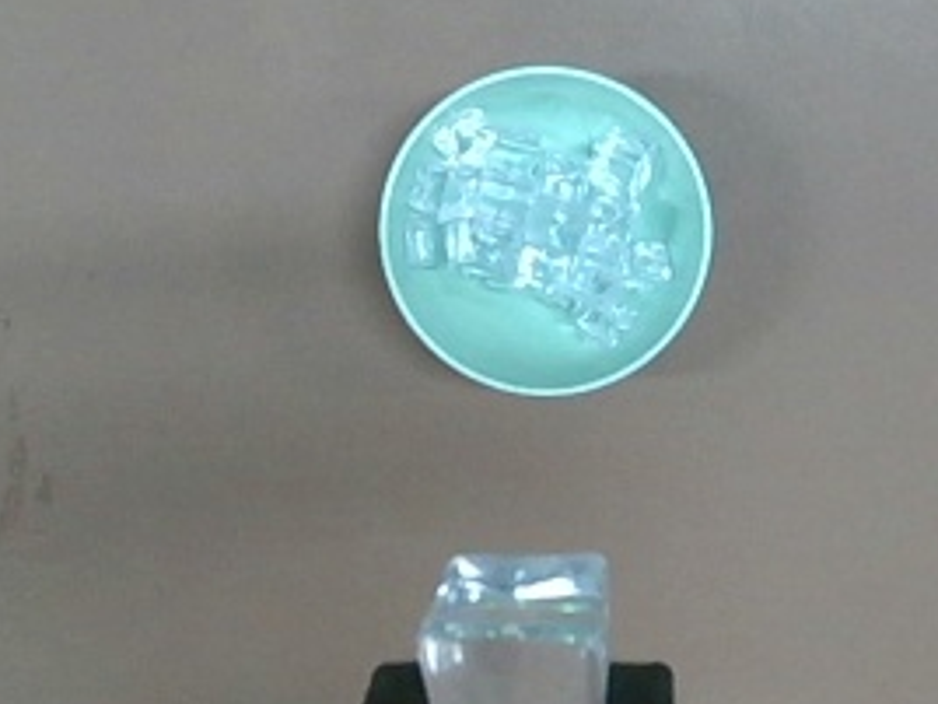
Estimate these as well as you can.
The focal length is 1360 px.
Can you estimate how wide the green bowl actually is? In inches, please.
Roughly 5.3 inches

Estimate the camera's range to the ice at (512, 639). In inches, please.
Roughly 6.2 inches

